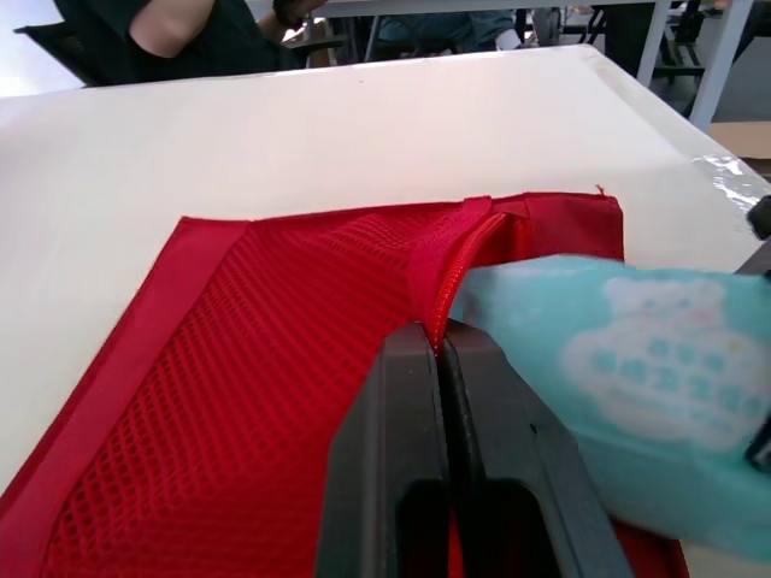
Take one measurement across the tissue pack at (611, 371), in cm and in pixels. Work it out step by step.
Real span ≈ 5.0 cm
Edge pixels: (611, 261), (611, 511)
Span in pixels = 511 − 261 = 250 px
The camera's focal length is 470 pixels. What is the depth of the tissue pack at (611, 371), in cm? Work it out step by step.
Depth = focal length × real span ÷ span in pixels = 470 × 5.0 ÷ 250 = 9.4 cm
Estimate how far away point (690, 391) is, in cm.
8.1
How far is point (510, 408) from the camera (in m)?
0.07
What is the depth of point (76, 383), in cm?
16.9
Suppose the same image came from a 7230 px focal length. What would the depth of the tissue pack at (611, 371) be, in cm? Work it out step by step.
Depth = focal length × real span ÷ span in pixels = 7230 × 5.0 ÷ 250 = 144.6 cm
